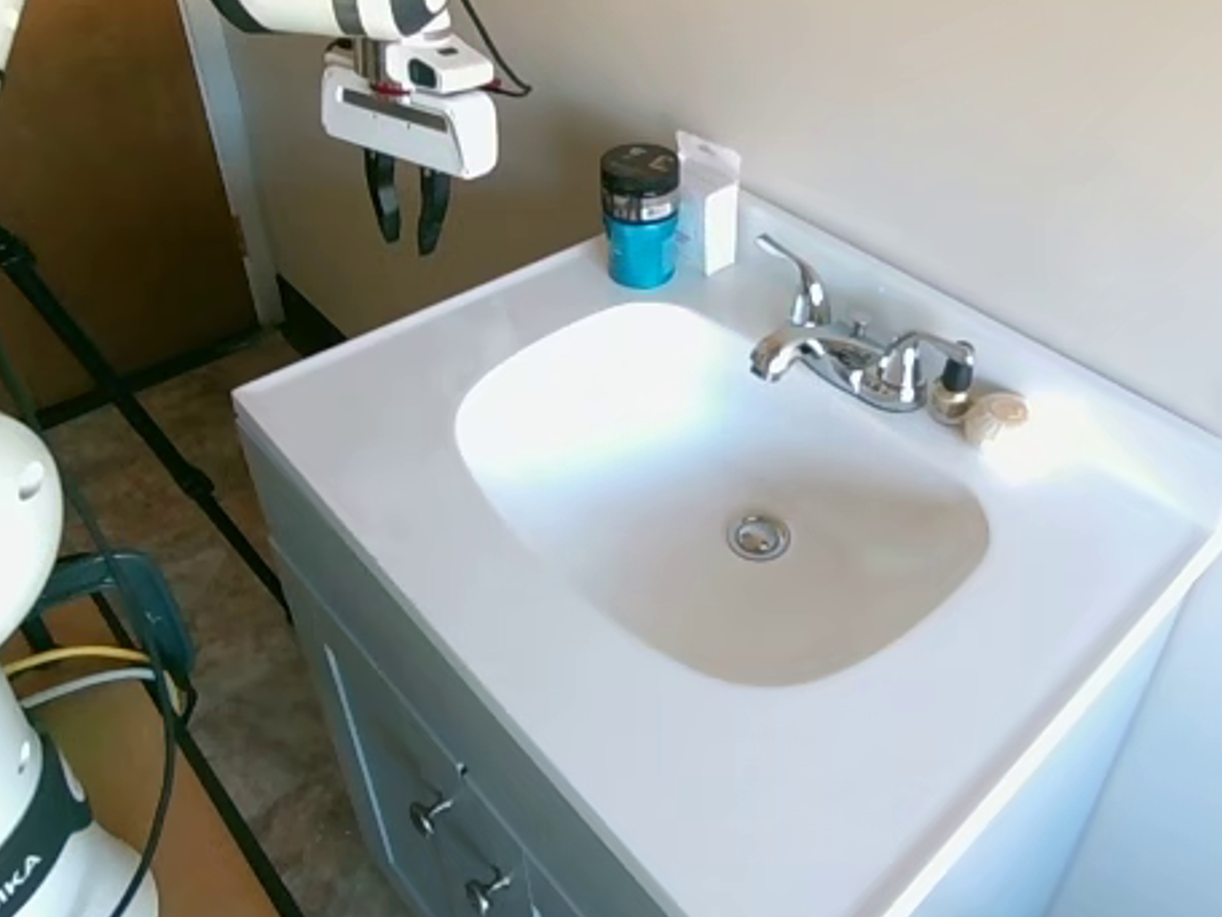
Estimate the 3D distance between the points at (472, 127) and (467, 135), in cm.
1.0
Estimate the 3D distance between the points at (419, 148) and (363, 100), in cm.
8.2
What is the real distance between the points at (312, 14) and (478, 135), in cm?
17.4
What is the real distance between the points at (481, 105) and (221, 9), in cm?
22.1
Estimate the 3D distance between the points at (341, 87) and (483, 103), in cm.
16.2
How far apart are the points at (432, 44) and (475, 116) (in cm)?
7.5
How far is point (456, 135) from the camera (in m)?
0.939
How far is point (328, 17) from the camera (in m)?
0.833
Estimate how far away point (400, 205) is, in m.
1.055
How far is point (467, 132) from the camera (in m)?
0.938
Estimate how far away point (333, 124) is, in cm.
103.3
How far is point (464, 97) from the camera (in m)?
0.941
